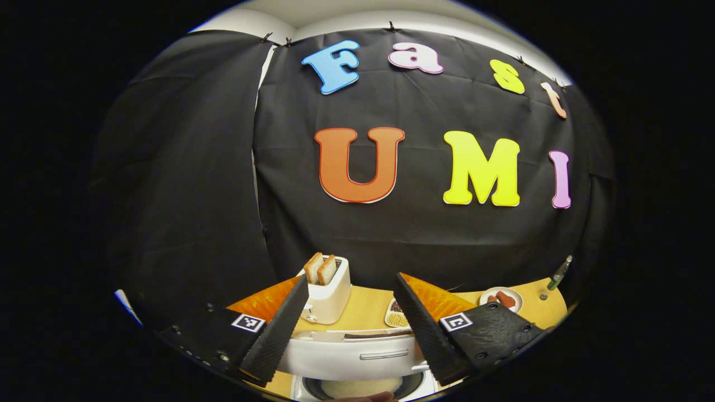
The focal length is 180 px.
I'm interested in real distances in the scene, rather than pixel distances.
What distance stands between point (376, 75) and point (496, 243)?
2.942 feet

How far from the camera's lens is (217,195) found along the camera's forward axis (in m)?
0.484

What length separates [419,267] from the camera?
0.630 m

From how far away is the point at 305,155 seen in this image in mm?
626

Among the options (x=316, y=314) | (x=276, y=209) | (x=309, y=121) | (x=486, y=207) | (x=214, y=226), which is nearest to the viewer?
(x=316, y=314)

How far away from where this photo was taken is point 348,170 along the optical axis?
0.623 meters

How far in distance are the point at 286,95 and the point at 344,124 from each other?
12.18 inches

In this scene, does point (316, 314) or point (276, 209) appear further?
point (276, 209)

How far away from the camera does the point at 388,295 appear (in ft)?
1.779

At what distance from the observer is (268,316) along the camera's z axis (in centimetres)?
7.8

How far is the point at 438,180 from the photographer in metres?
0.571

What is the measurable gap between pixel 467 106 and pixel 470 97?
2.30 inches

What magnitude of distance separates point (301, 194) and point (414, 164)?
428 millimetres

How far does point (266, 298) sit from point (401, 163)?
0.586 m

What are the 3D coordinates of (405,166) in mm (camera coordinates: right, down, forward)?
(172, -149, 587)

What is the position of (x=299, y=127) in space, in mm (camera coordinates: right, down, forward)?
(-220, -339, 606)

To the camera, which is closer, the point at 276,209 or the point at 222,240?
the point at 222,240

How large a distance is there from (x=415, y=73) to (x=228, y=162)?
808mm

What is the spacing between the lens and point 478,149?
513 mm

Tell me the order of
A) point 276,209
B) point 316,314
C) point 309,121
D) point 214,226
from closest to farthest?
point 316,314, point 214,226, point 309,121, point 276,209

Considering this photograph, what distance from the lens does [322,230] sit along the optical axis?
0.670 meters

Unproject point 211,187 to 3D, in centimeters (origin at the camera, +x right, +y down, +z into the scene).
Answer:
(-49.9, -6.5, 46.2)
